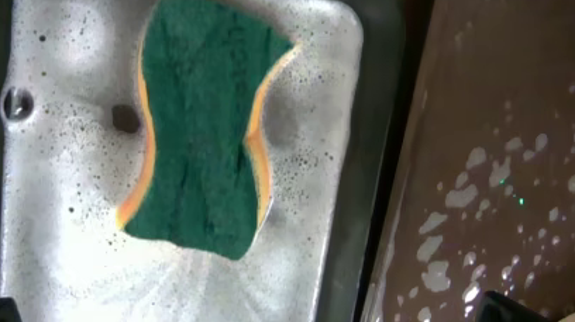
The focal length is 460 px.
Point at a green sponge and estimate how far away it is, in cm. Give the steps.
Location: (196, 205)
Opposite edges: (187, 246), (223, 4)
Apparent size = sqrt((223 - 187)^2 + (246 - 4)^2) = 245 px
Physical size: about 11.2 cm
Distance = focal length * physical size / apparent size = 460 * 11.2 / 245 = 21.0 cm
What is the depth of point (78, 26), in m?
0.23
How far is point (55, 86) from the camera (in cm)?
22.8
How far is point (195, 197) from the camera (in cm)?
21.2
